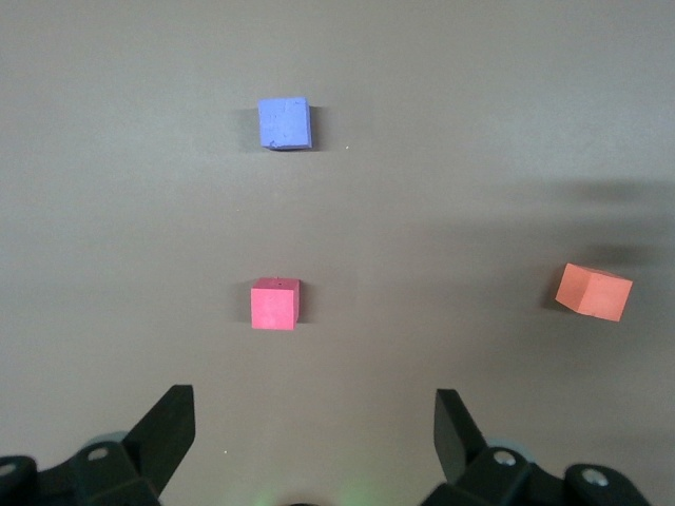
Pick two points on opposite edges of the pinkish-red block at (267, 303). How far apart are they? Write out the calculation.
True size ~ 6.9 cm
Opposite edges: (250, 303), (299, 305)
Size in the image = sqrt((299 - 250)**2 + (305 - 303)**2) = 49 px
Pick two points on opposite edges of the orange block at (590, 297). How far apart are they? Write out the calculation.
True size ~ 6.2 cm
Opposite edges: (585, 314), (599, 271)
Size in the image = sqrt((599 - 585)**2 + (314 - 271)**2) = 45 px
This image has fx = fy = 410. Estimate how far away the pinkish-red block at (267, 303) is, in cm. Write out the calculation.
Depth = focal length * true size / size in the image = 410 * 6.9 / 49 = 57.7 cm
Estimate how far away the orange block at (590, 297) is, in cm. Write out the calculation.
Depth = focal length * true size / size in the image = 410 * 6.2 / 45 = 56.5 cm
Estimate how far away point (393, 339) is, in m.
0.638
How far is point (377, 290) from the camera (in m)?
0.623
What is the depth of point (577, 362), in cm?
64.0
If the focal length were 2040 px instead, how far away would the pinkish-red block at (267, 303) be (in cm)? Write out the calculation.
Depth = focal length * true size / size in the image = 2040 * 6.9 / 49 = 287.3 cm
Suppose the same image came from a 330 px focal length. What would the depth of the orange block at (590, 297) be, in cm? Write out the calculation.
Depth = focal length * true size / size in the image = 330 * 6.2 / 45 = 45.5 cm
